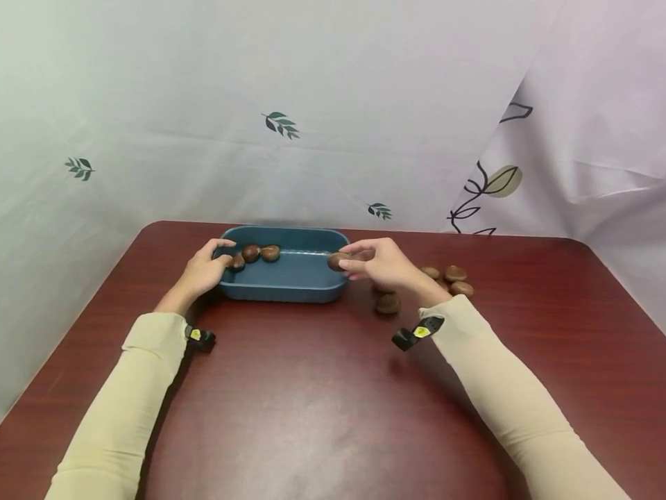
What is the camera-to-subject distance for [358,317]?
0.567 metres

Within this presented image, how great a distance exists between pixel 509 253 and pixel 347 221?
0.363 m

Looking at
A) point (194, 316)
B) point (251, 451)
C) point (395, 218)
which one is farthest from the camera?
point (395, 218)

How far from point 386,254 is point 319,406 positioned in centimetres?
25.1

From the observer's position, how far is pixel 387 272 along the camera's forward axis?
1.435ft

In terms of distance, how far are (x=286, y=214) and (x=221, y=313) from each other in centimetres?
27.3

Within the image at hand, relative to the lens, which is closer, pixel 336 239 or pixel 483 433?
pixel 483 433

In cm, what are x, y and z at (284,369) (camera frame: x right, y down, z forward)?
(-7.2, 19.9, 47.8)

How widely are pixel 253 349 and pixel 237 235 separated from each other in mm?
235

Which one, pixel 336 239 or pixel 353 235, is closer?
pixel 336 239

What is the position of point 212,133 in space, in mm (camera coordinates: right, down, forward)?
(-208, -222, 549)

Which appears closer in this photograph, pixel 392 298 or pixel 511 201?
pixel 392 298

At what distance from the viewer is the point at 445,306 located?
407 mm

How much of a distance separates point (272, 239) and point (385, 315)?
10.59 inches

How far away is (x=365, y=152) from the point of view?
57.4 centimetres

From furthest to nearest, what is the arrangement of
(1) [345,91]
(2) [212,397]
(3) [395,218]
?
1. (3) [395,218]
2. (1) [345,91]
3. (2) [212,397]

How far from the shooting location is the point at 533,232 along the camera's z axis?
2.387 ft

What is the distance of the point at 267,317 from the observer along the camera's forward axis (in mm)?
557

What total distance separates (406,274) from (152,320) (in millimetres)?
350

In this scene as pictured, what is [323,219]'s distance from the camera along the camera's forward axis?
2.314 feet

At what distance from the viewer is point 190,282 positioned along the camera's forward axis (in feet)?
1.565

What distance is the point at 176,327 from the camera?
436 millimetres

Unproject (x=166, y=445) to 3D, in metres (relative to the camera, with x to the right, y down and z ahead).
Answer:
(-0.208, 0.270, 0.396)
